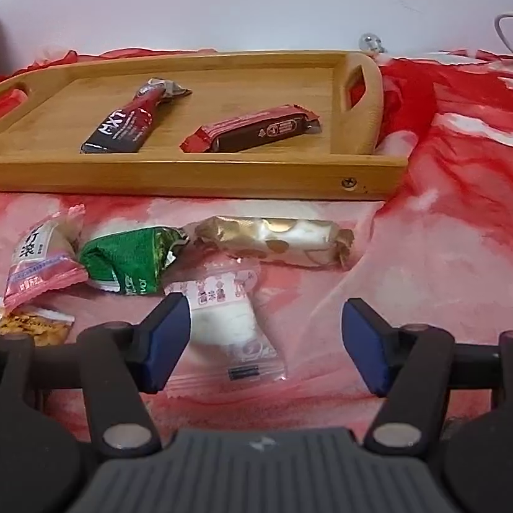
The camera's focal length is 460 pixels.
Query: Give me the width of the green packet at pixel x=126, y=263, please. [mm]
Result: 29
Query: Which is further off, the wooden tray or the pink candy packet at pixel x=44, y=260?
Result: wooden tray
